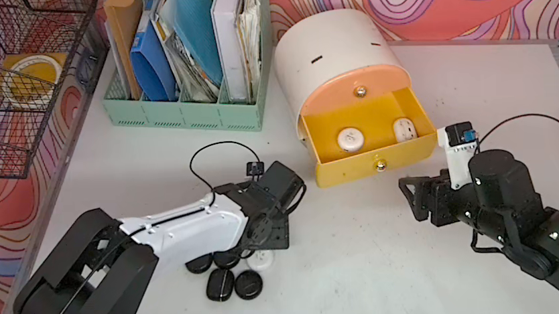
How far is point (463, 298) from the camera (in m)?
0.858
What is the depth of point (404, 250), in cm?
90.1
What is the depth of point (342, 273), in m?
0.875
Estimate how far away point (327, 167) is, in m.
0.812
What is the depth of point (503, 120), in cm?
69.6
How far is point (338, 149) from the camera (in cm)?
91.3
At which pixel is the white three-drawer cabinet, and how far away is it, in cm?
(312, 48), 92.6 cm
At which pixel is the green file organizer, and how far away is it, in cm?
(253, 116), 101.7 cm
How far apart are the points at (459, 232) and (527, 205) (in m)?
0.136
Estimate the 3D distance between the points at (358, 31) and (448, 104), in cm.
32.8
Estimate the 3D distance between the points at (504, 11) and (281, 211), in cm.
78.0
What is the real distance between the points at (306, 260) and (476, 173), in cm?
40.8
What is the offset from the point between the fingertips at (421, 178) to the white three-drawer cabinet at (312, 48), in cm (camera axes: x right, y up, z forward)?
-18.1, 22.4, 11.7
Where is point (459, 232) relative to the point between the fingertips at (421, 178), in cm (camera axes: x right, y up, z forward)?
3.1, -6.0, -10.3
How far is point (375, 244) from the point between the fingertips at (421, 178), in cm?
18.2
